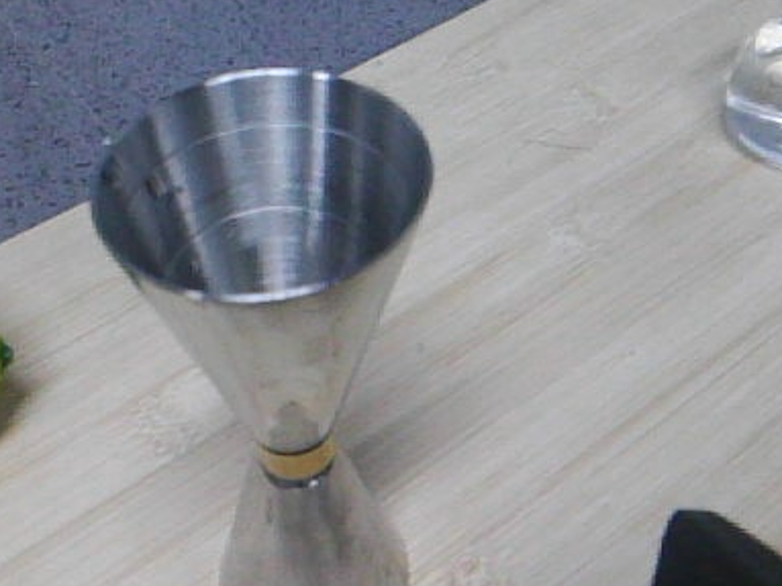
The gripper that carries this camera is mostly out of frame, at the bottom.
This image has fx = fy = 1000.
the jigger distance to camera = 4.9 inches
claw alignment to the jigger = left: 0.0 inches, up: 1.0 inches
